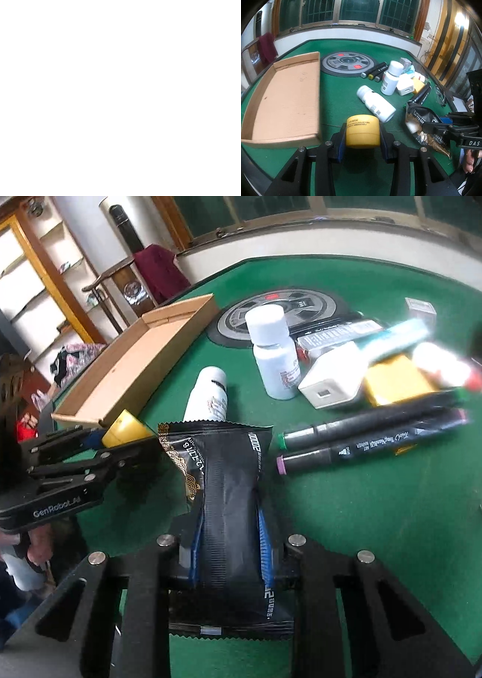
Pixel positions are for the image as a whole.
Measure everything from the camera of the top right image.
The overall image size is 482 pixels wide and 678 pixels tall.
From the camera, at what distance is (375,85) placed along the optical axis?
0.777 feet

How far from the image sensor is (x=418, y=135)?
0.123 meters

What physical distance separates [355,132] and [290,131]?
12.3 centimetres

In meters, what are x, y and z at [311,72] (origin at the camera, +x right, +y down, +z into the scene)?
(-0.149, -0.088, 0.234)

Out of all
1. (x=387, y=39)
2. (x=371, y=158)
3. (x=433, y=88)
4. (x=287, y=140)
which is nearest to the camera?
(x=287, y=140)

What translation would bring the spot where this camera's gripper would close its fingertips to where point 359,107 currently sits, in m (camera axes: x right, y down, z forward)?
(-0.004, -0.026, 0.052)

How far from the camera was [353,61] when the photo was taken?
0.311m

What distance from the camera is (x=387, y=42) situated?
107.6cm

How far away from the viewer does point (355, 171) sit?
105 mm

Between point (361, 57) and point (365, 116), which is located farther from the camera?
point (361, 57)

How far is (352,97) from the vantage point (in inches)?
7.70

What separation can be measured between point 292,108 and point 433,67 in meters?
1.653

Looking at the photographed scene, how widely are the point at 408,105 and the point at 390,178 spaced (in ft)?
0.411

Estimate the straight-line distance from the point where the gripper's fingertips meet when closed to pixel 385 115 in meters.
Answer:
0.048

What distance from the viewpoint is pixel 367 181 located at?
9.6 centimetres

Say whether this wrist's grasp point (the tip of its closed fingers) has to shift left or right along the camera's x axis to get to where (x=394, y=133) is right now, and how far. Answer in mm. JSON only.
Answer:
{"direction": "right", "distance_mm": 60}

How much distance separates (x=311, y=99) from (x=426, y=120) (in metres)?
0.216

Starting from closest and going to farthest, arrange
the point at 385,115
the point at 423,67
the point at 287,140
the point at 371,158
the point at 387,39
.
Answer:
the point at 287,140 → the point at 371,158 → the point at 385,115 → the point at 423,67 → the point at 387,39

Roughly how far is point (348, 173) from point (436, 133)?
139 millimetres

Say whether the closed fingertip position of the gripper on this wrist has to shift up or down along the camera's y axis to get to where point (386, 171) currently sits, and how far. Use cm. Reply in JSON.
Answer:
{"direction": "down", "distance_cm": 7.0}

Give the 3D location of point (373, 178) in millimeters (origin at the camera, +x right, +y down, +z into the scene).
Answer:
(16, 110, 99)

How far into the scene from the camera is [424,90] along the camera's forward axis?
0.729 feet

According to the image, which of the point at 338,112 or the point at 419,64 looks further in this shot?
the point at 419,64

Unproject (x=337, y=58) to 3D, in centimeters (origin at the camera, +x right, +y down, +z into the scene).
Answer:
(-9.4, -17.2, 32.0)

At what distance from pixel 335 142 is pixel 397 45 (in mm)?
1442

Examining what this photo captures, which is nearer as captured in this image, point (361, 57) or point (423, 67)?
point (361, 57)

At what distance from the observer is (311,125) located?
0.137m
